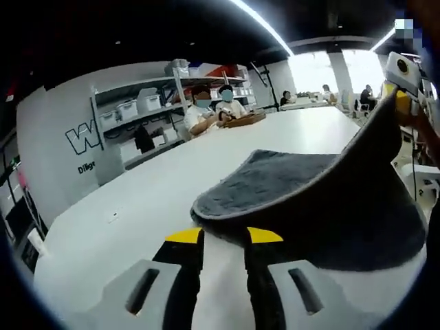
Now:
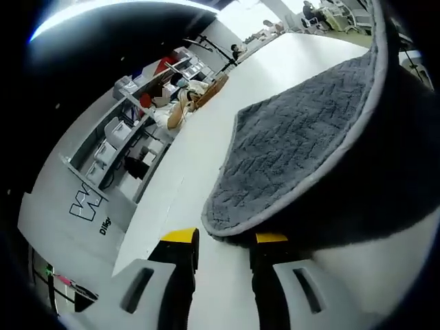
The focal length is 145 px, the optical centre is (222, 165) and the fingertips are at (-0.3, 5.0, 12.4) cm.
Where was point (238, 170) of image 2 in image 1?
[233, 186]
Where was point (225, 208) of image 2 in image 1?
[214, 203]
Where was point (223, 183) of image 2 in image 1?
[218, 188]
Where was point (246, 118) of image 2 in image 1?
[259, 157]
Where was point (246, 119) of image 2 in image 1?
[259, 158]
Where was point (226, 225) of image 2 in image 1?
[211, 213]
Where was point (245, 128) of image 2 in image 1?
[254, 164]
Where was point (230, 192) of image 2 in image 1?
[221, 196]
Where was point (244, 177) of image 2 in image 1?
[235, 191]
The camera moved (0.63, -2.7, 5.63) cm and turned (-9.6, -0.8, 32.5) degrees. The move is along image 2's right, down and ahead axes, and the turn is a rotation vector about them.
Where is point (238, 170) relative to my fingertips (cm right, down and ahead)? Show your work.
Same point in image 1: (233, 186)
Lens distortion: small
Without the rotation = (233, 186) rotated by (9.6, 0.8, -32.5) degrees = (238, 153)
Disparity in y = 153 − 170 = -17 px
Pixels from centre = 153 − 165 = -12 px
Depth = (focal length × move down − pixels from centre × move ahead) / disparity = (145 × (-2.7) − (-12) × 5.63) / (-17) = (-391.5 − (-67.56)) / (-17) = -323.94 / (-17) = 19.1 cm
Right of the camera = (x − centre x) × depth / focal length = (238 − 222) × 19.1 / 145 = 2.1 cm
Down from the camera = (y − centre y) × depth / focal length = (170 − 165) × 19.1 / 145 = 0.7 cm
From the fingertips = (right, down, depth) − fingertips = (2.1, 0.7, 19.1) − (-0.3, 5.0, 12.4) = (2.4, -4.3, 6.7) cm
Between the fingers? no
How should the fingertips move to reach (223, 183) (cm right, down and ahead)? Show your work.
Same point in image 1: (218, 188)
Lens distortion: small
Without the rotation = (218, 188) rotated by (9.6, 0.8, -32.5) degrees = (226, 163)
Disparity in y = 163 − 183 = -20 px
Pixels from centre = 163 − 165 = -2 px
Depth = (focal length × move down − pixels from centre × move ahead) / disparity = (145 × (-2.7) − (-2) × 5.63) / (-20) = (-391.5 − (-11.26)) / (-20) = -380.24 / (-20) = 19.0 cm
Right of the camera = (x − centre x) × depth / focal length = (223 − 222) × 19.0 / 145 = 0.1 cm
Down from the camera = (y − centre y) × depth / focal length = (183 − 165) × 19.0 / 145 = 2.4 cm
From the fingertips = (right, down, depth) − fingertips = (0.1, 2.4, 19.0) − (-0.3, 5.0, 12.4) = (0.4, -2.6, 6.6) cm
Between the fingers? no
